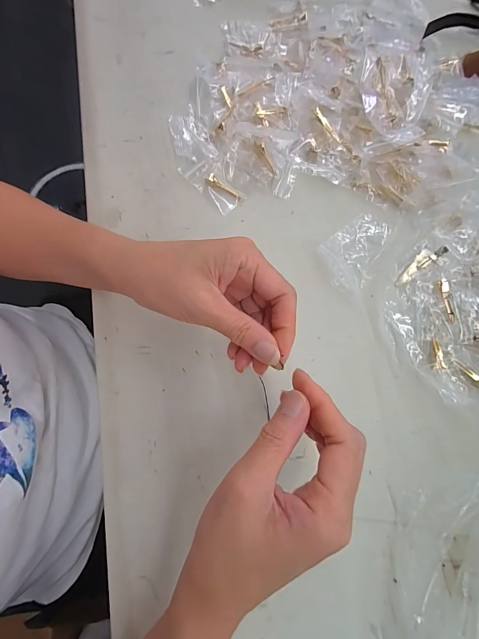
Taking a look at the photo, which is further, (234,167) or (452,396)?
(234,167)

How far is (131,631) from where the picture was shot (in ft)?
0.731

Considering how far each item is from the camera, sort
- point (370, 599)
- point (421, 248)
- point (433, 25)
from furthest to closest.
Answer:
point (433, 25) → point (421, 248) → point (370, 599)

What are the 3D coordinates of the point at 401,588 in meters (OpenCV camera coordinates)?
(0.129, 0.214, 0.248)

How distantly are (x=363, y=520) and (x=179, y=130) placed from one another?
41.2cm

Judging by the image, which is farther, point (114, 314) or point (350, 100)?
point (350, 100)

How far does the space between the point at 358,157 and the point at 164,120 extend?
0.212 meters

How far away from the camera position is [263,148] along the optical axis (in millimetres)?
326

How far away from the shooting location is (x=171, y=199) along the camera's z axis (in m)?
0.324

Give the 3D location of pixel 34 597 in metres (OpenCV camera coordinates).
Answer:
(-0.227, 0.308, 0.347)

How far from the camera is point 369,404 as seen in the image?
287 millimetres

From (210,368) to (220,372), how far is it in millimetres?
11

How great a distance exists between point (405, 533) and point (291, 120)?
40.7cm

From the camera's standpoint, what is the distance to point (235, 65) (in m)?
0.349

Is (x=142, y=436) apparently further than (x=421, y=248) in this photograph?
No

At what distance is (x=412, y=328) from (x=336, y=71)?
29.5 cm

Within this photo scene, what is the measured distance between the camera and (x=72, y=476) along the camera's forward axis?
1.047 ft

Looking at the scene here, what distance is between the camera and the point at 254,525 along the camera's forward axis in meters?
0.158

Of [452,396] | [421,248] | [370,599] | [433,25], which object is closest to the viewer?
[370,599]

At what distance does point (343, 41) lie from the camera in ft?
1.206

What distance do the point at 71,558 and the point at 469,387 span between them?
0.452 meters

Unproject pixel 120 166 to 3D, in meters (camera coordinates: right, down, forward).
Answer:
(-0.125, -0.161, 0.329)

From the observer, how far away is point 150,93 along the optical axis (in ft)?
1.162
